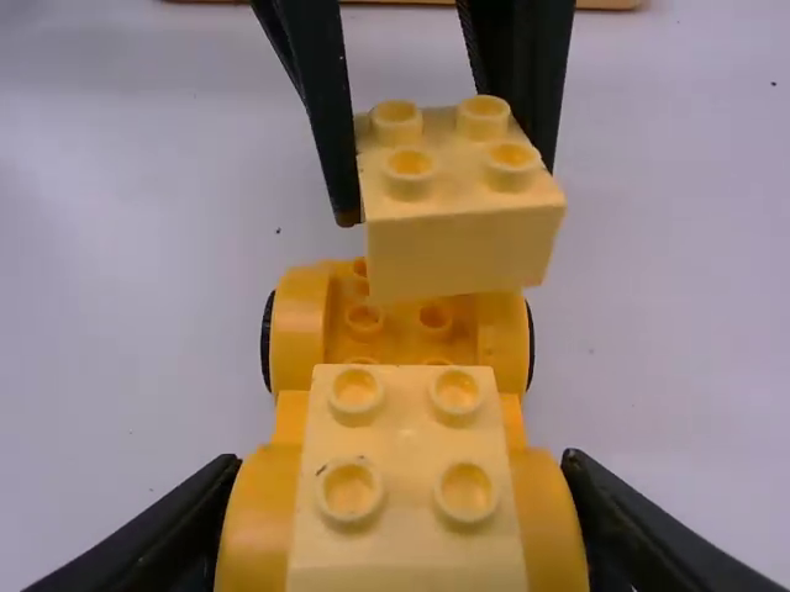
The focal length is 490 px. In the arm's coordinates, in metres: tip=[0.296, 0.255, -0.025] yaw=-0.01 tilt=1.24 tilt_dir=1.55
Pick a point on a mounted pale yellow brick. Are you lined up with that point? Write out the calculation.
Mounted pale yellow brick: at (407, 495)
Going straight down, the gripper lands at: (399, 479)
Offset right in the image ≈ 0.001 m
Offset up in the image ≈ -0.013 m
Image right, in the arm's axes = (cos(yaw), sin(yaw)) = (cos(-0.01), sin(-0.01)) = (1.000, -0.010)
Image up, in the arm's axes = (-sin(yaw), cos(yaw)) = (0.010, 1.000)
Move = offset right * image right + offset up * image up = 0.001 * (1.000, -0.010) + (-0.013) * (0.010, 1.000) = (0.001, -0.013) m
Target = tip + move = (0.296, 0.255) + (0.001, -0.013) = (0.297, 0.242) m
Length of the move = sqrt(0.001^2 + (-0.013)^2) = 0.013 m
Lined up (within 0.02 m)? 0.013 < 0.02, so yes
